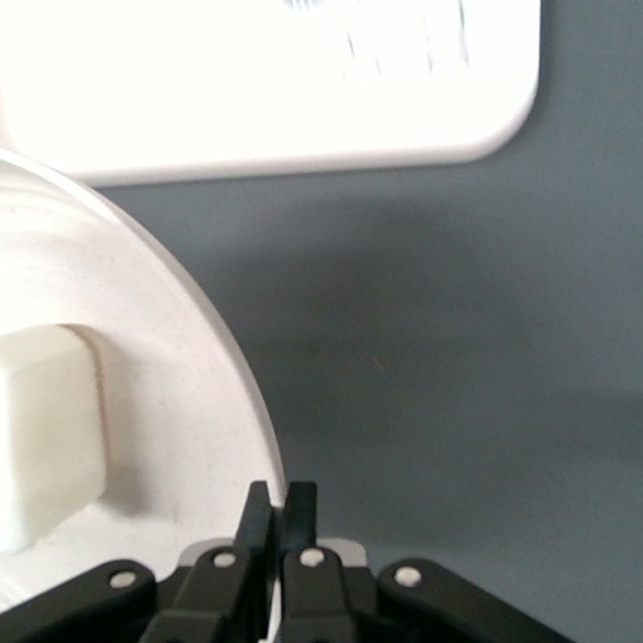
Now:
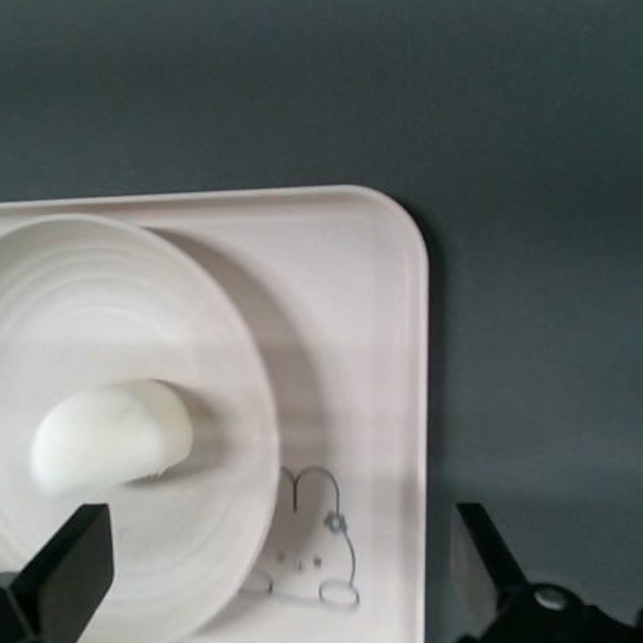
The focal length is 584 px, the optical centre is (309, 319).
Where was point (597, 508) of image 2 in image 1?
out of view
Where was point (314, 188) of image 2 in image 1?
out of view
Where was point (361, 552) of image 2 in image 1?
[472, 5]
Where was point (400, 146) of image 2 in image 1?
out of view
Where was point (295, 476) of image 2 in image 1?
out of view
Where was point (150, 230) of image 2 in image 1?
out of view
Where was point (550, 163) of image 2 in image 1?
out of view
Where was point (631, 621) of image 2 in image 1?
on the gripper
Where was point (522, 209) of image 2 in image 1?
out of view
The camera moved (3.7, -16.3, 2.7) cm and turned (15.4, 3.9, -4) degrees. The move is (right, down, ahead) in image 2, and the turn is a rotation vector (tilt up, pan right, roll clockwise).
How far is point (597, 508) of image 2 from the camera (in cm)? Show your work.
In image 1: out of view, so can't triangulate
Depth by eye ≈ 23.4 cm
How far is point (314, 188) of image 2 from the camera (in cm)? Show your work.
In image 1: out of view, so can't triangulate
Depth by eye ≈ 24.7 cm
